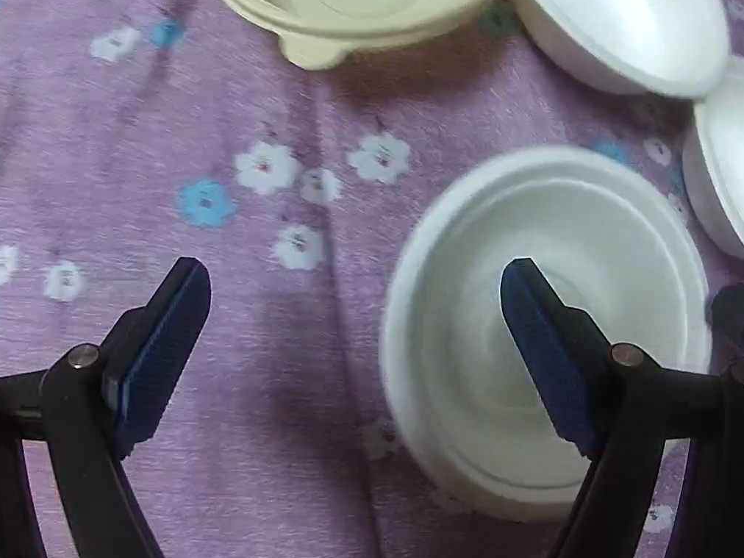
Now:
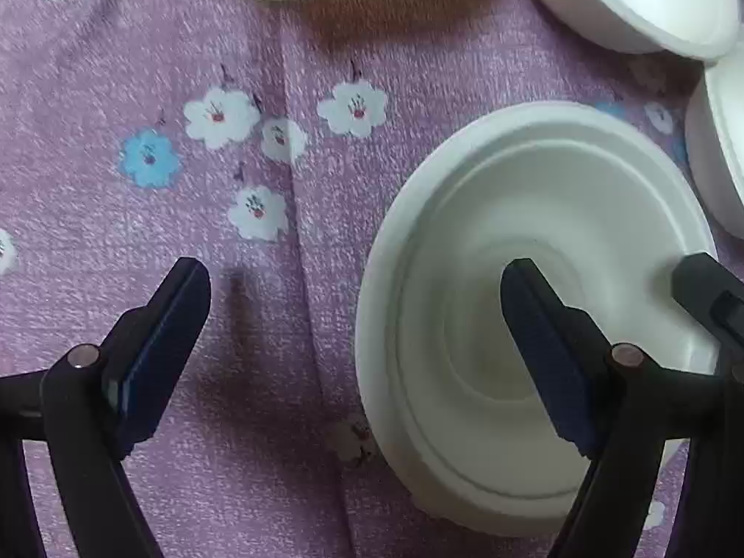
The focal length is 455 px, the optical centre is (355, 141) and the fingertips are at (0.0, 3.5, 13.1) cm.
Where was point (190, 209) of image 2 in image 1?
[243, 245]
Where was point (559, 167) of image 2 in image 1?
[561, 203]
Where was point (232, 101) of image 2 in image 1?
[277, 154]
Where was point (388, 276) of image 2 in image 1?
[408, 298]
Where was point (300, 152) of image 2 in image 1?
[334, 196]
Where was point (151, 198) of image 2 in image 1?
[208, 236]
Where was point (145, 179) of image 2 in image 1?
[202, 219]
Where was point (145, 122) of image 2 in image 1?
[200, 171]
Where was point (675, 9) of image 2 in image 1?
[667, 52]
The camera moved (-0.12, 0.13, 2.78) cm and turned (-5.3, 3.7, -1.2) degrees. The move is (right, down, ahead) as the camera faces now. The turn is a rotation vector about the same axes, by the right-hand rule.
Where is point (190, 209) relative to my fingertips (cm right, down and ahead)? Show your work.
In image 1: (243, 245)
Lens distortion: too large to triangulate
Estimated depth: about 14.4 cm
Right of the camera: about -5.5 cm
Down from the camera: about 2.3 cm
Offset = (right, down, depth) - fingertips = (-5.5, 2.3, 14.4) - (0.0, 3.5, 13.1) = (-5.5, -1.2, 1.3) cm
Would the fingertips close on that exact spot? no
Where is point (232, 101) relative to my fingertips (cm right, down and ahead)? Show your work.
In image 1: (277, 154)
Lens distortion: too large to triangulate
Estimated depth: about 15.9 cm
Right of the camera = (x - centre x) * depth / focal length = (232 - 355) * 15.9 / 455 = -4.3 cm
Down from the camera = (y - centre y) * depth / focal length = (101 - 141) * 15.9 / 455 = -1.4 cm
Offset = (right, down, depth) - fingertips = (-4.3, -1.4, 15.9) - (0.0, 3.5, 13.1) = (-4.3, -4.9, 2.8) cm
Would the fingertips close on that exact spot? no
